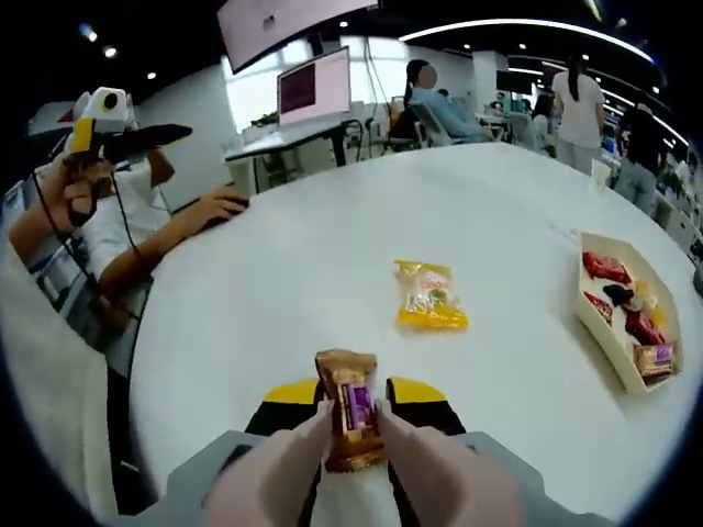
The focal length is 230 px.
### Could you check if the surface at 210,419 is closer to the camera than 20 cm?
yes

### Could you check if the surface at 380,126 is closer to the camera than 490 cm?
yes

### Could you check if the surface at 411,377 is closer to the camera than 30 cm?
yes

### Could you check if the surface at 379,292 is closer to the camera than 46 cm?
yes

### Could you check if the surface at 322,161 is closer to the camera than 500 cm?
yes

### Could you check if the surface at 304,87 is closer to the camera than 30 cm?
no

